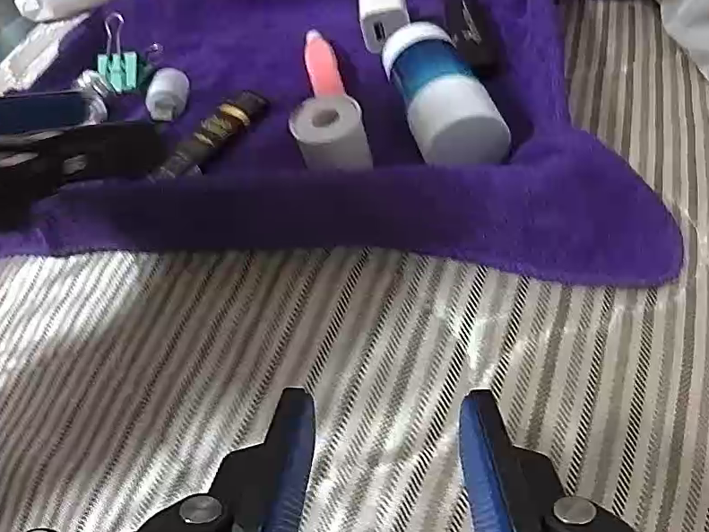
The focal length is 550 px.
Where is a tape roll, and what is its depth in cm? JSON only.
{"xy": [328, 129], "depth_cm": 21.5}
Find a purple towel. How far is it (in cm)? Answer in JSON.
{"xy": [566, 210], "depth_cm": 17.9}
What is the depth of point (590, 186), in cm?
17.6
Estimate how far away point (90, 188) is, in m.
0.222
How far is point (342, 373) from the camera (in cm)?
19.1
